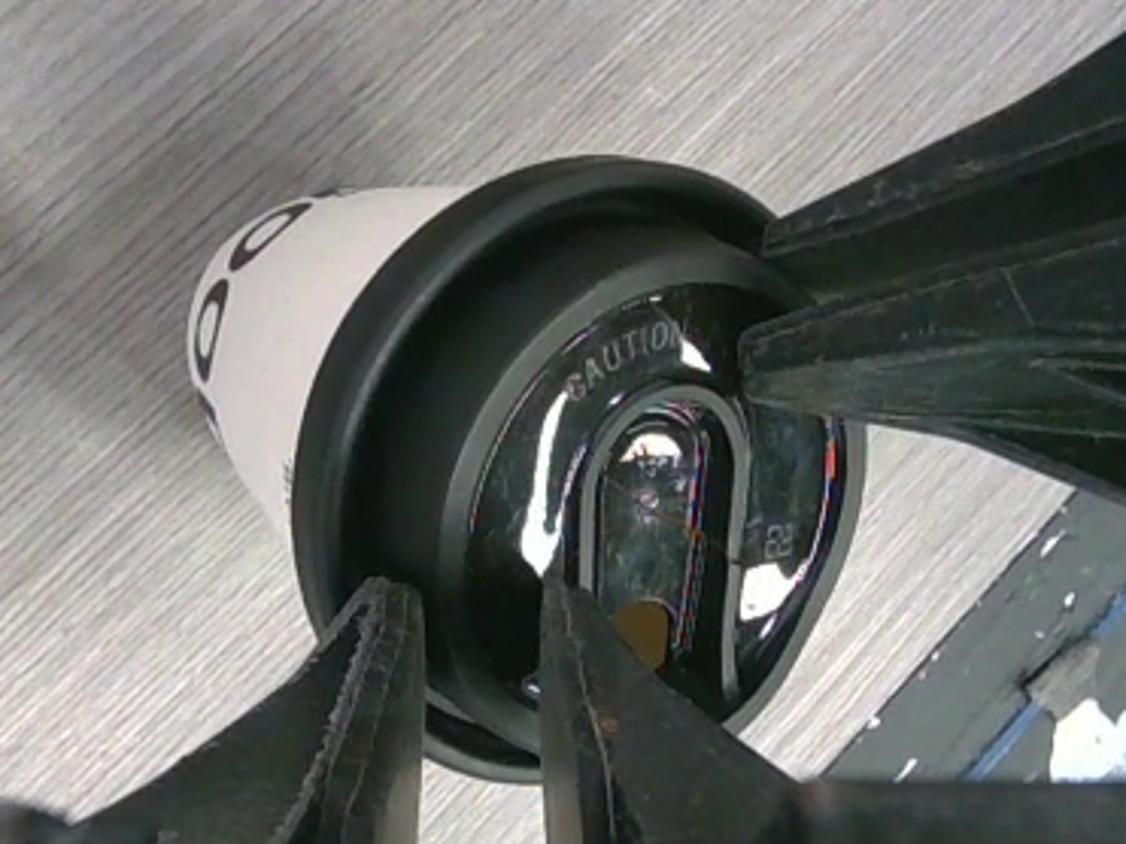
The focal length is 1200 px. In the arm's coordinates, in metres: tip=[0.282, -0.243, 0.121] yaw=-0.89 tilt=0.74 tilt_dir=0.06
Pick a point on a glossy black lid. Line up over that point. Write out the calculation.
Glossy black lid: at (438, 368)
Spot straight below the gripper: (473, 595)
Gap right in the picture ≈ -0.003 m
Gap up in the picture ≈ 0.028 m
Picture right, in the arm's axes = (cos(yaw), sin(yaw)) = (cos(-0.89), sin(-0.89)) = (0.629, -0.777)
Picture up, in the arm's axes = (-sin(yaw), cos(yaw)) = (0.777, 0.629)
Move = gap right × picture right + gap up × picture up = -0.003 × (0.629, -0.777) + 0.028 × (0.777, 0.629) = (0.020, 0.020) m
Target = tip + move = (0.282, -0.243) + (0.020, 0.020) = (0.302, -0.223) m
Length of the move = √(0.020² + 0.020²) = 0.028 m
Lined up before moving (within 0.02 m)? 0.028 ≥ 0.02, so no
